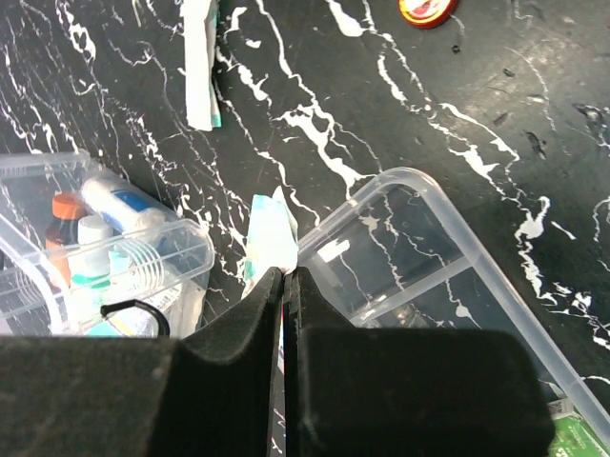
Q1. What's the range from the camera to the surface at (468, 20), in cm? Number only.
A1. 16.6

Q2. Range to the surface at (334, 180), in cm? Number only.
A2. 22.4

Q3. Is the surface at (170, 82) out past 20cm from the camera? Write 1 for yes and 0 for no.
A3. 1

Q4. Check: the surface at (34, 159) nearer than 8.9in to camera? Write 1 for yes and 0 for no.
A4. 0

